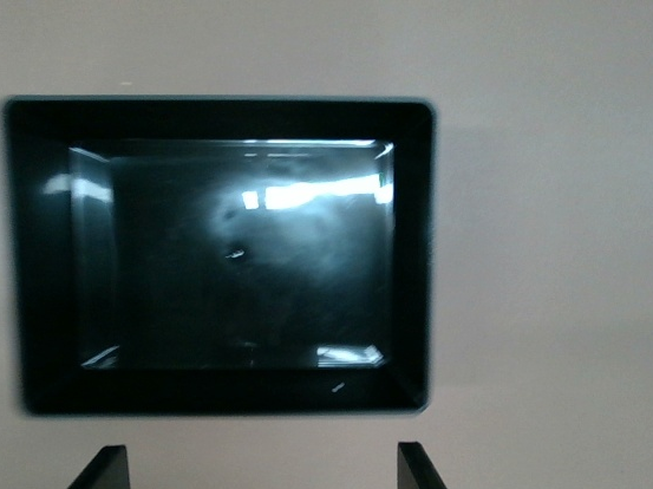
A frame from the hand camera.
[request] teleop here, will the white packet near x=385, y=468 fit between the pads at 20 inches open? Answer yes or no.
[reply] Not found
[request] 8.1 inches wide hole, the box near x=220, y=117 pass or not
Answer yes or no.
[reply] No
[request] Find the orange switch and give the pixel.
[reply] No orange switch in this image
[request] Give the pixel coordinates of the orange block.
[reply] No orange block visible
